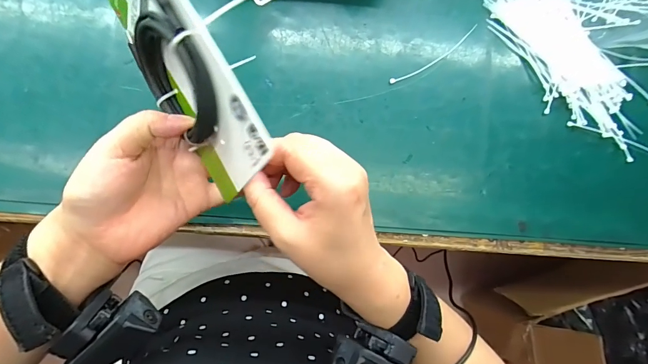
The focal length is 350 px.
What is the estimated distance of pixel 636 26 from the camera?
39.9 cm

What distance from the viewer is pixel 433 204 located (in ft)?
1.173

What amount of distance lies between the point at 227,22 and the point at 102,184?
8.17 inches

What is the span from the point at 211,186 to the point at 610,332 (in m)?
1.249

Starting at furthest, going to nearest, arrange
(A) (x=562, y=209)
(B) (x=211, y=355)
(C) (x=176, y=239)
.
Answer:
1. (C) (x=176, y=239)
2. (A) (x=562, y=209)
3. (B) (x=211, y=355)

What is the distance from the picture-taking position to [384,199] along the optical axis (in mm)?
350

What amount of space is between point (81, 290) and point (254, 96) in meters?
0.212

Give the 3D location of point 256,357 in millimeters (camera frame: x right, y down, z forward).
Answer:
(-50, 131, 265)

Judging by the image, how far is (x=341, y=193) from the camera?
206 mm

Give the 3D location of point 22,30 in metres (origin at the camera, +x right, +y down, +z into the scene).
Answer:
(-0.282, -0.141, 0.331)

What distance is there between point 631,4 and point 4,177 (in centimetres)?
67.3

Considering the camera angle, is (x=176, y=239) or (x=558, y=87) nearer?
(x=558, y=87)

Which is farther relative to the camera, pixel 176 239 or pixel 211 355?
pixel 176 239

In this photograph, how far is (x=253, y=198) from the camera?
22.1cm

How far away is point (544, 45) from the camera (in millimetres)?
381

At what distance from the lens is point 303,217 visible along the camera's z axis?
8.62 inches

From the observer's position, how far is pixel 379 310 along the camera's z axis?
248 millimetres

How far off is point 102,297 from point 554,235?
40.3 cm

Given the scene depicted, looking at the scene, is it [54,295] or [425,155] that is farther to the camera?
[425,155]

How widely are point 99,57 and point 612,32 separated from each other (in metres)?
0.546

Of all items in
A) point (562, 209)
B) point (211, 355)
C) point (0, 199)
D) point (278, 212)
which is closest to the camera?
point (278, 212)

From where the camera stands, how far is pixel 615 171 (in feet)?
1.274

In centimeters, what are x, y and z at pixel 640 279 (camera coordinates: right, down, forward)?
(75.5, 23.3, 84.4)
